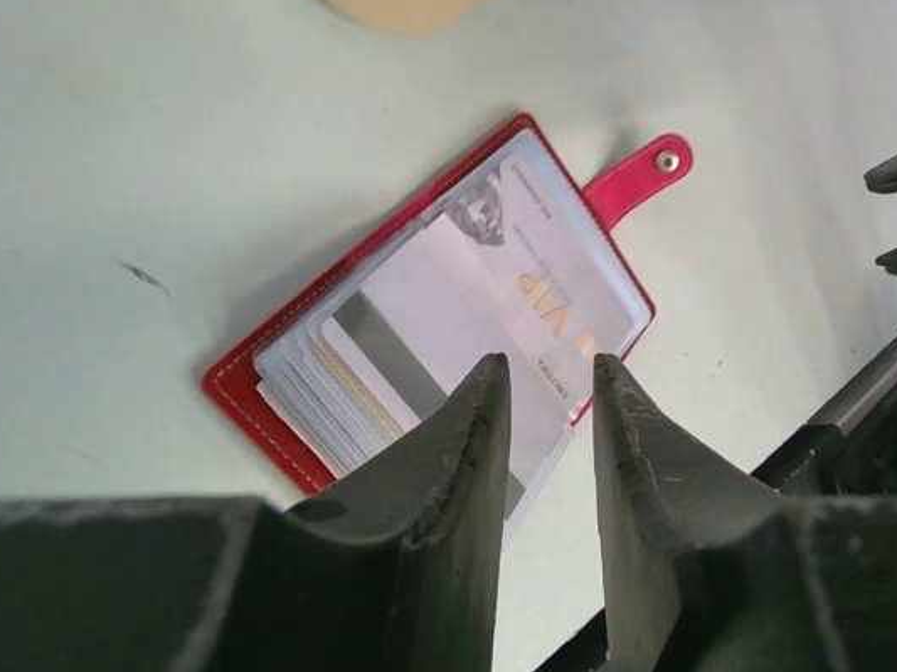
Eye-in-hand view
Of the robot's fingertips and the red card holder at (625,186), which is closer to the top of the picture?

The red card holder at (625,186) is closer to the top edge than the robot's fingertips.

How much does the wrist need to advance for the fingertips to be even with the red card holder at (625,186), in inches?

Looks like 6.0 inches.

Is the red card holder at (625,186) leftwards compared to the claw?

No

